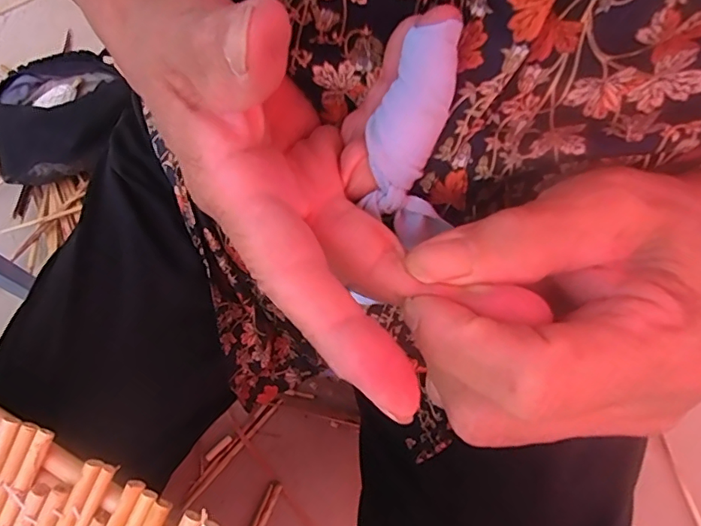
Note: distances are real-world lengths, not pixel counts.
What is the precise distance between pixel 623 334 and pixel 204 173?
0.387 feet

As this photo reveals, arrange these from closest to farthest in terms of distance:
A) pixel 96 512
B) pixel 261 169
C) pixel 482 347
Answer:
pixel 482 347 < pixel 261 169 < pixel 96 512

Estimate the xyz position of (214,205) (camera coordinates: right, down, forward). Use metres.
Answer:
(-0.040, -0.017, 0.150)

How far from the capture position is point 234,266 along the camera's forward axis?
1.039 ft

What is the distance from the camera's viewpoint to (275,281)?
0.443 ft

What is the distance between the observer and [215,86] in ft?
0.413

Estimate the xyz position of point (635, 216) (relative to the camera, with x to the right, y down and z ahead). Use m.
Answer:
(0.079, -0.013, 0.155)

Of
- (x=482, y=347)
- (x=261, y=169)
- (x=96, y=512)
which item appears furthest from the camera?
(x=96, y=512)

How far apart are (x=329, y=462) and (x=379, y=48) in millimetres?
616

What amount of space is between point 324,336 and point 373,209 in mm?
67

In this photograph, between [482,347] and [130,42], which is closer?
[482,347]

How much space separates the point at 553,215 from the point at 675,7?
2.54 inches

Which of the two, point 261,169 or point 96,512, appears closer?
point 261,169

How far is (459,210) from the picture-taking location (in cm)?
19.6

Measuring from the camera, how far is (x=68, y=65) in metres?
0.772

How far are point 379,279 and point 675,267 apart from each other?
79mm

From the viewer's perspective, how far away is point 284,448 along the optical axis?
2.294 ft

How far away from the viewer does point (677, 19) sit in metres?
0.151

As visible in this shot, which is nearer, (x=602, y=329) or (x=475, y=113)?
(x=602, y=329)

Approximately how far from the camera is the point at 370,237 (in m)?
0.161

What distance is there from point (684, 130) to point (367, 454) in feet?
0.956

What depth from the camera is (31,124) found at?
67.1 centimetres

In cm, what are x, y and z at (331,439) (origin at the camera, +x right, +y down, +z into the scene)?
(-2.8, 24.1, 71.4)
